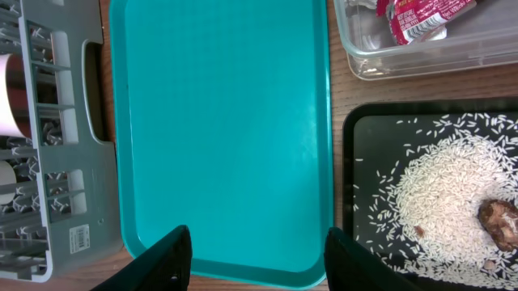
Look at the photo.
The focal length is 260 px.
The straight-line distance between the gripper tips and the teal tray located at column 220, row 64 is 28 cm.
